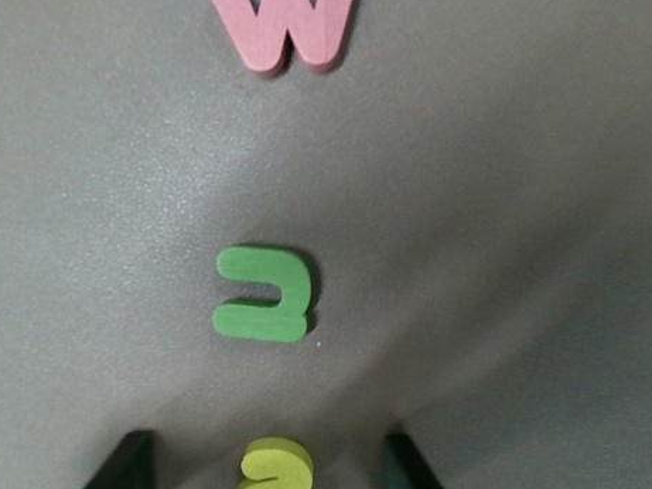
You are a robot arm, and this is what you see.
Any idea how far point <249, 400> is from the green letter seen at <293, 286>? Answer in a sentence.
They're about 35 millimetres apart.
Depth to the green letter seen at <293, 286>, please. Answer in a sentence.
It's roughly 136 millimetres from the lens.
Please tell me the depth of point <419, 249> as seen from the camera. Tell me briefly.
Approximately 143 millimetres.
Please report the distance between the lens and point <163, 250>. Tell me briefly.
142 millimetres.
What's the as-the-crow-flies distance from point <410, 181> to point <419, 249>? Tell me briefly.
~18 millimetres
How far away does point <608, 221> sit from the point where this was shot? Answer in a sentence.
It's roughly 143 millimetres from the lens.
